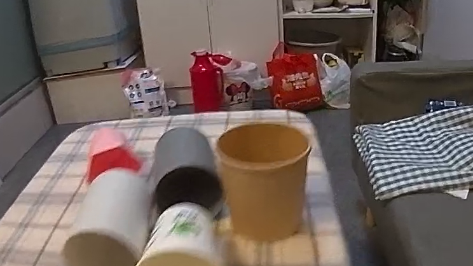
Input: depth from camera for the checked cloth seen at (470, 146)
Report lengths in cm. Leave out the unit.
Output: 78.5
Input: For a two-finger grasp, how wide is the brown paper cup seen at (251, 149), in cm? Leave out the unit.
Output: 7.2
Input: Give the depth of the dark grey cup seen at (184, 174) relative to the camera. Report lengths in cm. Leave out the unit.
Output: 36.6
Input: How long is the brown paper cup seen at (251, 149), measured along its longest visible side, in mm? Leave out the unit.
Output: 116
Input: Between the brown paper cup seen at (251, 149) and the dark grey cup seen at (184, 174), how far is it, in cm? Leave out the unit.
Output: 7.1
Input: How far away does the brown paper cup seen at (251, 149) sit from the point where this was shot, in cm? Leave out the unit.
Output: 38.7
